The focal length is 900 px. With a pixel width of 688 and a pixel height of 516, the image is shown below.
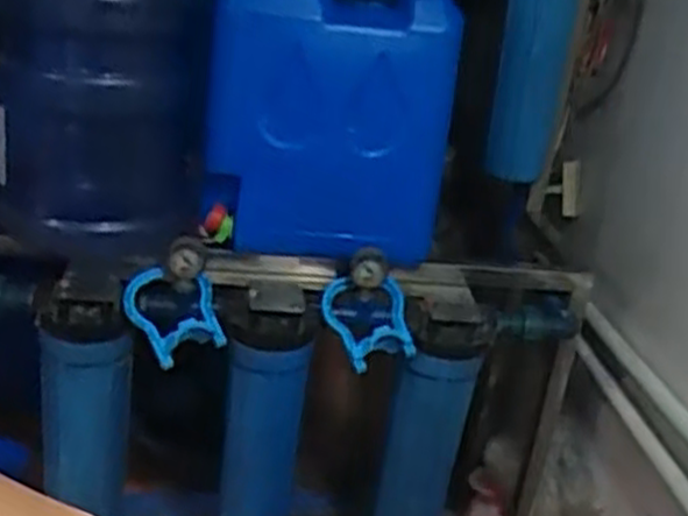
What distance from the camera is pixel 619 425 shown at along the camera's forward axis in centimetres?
141.7

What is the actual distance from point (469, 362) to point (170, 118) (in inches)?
20.13

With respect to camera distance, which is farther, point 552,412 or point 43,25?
point 552,412

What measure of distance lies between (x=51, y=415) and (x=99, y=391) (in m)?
0.067

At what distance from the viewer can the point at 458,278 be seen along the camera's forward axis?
4.116ft

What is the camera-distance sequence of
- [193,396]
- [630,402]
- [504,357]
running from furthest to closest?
1. [193,396]
2. [504,357]
3. [630,402]

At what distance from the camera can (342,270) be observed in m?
1.248

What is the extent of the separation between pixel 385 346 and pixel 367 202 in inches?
7.61

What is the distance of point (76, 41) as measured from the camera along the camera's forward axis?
1039 millimetres

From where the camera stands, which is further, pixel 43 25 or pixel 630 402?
pixel 630 402

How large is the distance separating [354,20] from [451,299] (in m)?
0.403

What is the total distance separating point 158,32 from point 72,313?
36.5 cm

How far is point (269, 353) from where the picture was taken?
46.02 inches

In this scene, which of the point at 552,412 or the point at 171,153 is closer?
the point at 171,153

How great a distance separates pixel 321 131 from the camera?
1116mm

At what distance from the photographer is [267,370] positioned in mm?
1195

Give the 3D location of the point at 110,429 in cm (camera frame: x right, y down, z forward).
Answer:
(-32.5, 23.8, 126.3)

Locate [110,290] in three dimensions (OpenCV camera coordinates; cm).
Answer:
(-29.7, 4.1, 115.0)

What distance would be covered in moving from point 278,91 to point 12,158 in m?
0.339

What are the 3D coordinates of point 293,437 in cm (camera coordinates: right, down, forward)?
(-7.6, 27.2, 137.4)

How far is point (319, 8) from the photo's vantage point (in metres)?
1.094

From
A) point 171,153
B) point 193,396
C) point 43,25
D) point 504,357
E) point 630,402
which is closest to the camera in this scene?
point 43,25

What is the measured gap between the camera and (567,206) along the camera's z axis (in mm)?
1609
